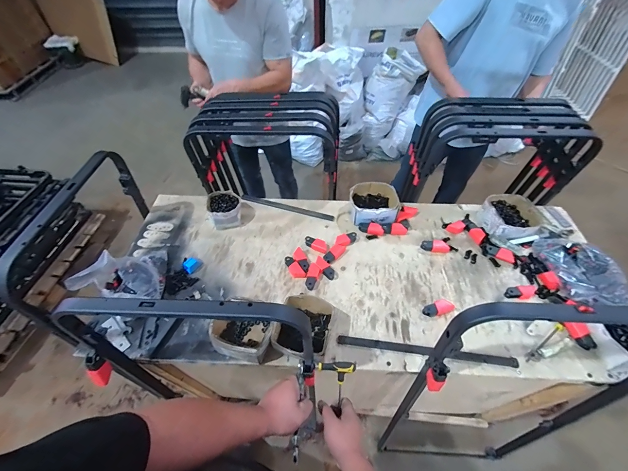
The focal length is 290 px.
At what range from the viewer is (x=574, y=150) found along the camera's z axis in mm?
1020

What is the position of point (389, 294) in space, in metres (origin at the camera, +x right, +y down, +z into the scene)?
(0.232, 0.180, 0.884)

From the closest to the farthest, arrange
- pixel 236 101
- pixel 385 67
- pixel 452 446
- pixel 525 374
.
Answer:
pixel 525 374 < pixel 236 101 < pixel 452 446 < pixel 385 67

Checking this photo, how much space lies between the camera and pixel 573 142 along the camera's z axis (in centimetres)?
103.1

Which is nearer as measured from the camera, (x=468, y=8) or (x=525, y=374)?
(x=525, y=374)

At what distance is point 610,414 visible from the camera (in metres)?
1.491

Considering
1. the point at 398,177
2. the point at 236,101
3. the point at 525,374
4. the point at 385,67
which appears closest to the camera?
the point at 525,374

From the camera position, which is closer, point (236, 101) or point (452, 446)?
point (236, 101)

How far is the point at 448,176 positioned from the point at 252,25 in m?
1.285

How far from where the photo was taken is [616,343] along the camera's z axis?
0.720 meters

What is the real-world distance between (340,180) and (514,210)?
5.455 ft

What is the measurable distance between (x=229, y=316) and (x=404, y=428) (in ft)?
4.032

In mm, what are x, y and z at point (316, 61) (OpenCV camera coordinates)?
(16, -1254, 2072)

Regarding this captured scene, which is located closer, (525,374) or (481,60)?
(525,374)

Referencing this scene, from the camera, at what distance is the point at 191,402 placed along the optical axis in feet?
1.414

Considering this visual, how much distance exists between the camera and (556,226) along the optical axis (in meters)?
1.059

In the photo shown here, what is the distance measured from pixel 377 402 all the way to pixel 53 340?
1843 millimetres

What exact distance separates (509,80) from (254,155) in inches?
51.08

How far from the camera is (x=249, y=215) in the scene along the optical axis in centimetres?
108.6

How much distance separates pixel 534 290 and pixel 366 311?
20.79 inches

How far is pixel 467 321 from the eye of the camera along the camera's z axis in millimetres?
529

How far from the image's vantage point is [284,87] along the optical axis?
1.293 m

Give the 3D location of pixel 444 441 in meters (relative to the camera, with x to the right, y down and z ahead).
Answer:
(0.583, 0.920, 1.290)
